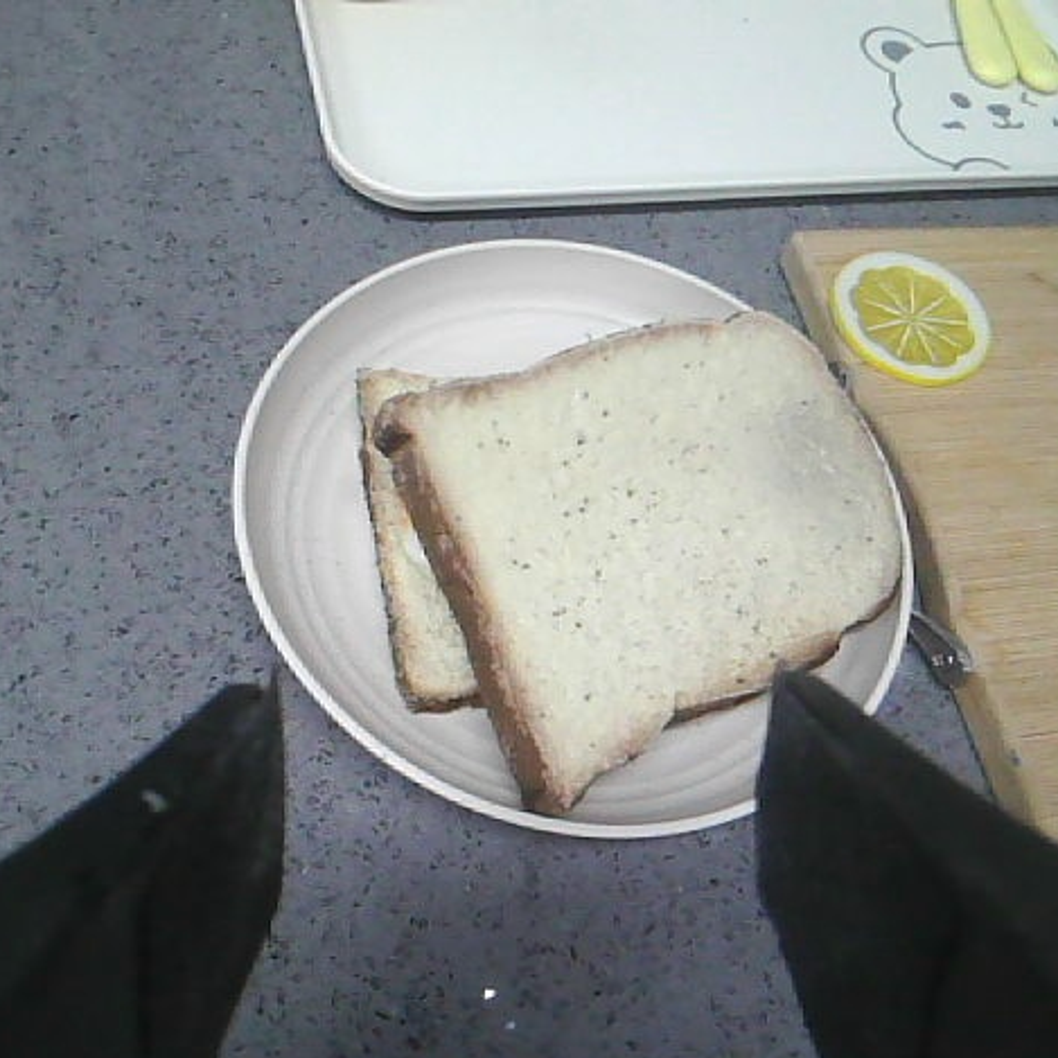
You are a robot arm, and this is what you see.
Would turning the camera to the right make the yellow lemon drift toward the edge of the frame?
Answer: no
If the image were mirrored left to right before planning, on which side, right or left, would the yellow lemon appear?
Answer: left
